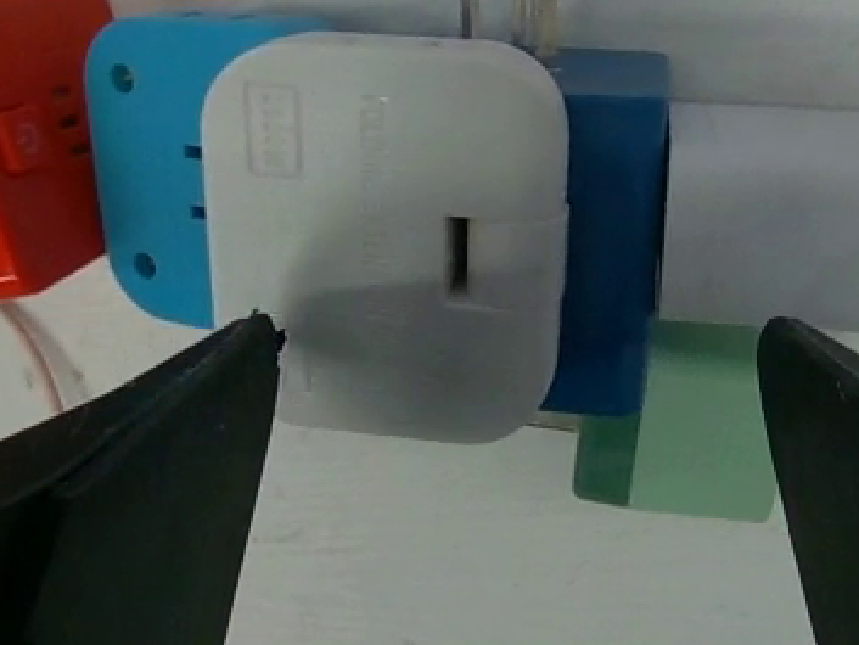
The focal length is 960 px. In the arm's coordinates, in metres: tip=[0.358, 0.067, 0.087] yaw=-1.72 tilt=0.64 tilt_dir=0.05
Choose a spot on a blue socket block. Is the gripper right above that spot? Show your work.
Blue socket block: pixel (152, 66)
Spot straight below the gripper: (520, 333)
Gap right in the picture ≈ -0.077 m
Gap up in the picture ≈ 0.039 m
Picture right, in the arm's axes = (cos(yaw), sin(yaw)) = (cos(-1.72), sin(-1.72)) = (-0.149, -0.989)
Picture up, in the arm's axes = (-sin(yaw), cos(yaw)) = (0.989, -0.149)
Move = gap right × picture right + gap up × picture up = -0.077 × (-0.149, -0.989) + 0.039 × (0.989, -0.149) = (0.050, 0.070) m
New position = tip + move = (0.358, 0.067) + (0.050, 0.070) = (0.408, 0.137) m
Length of the move = √(0.050² + 0.070²) = 0.086 m
Lined up (within 0.02 m)? 0.086 ≥ 0.02, so no
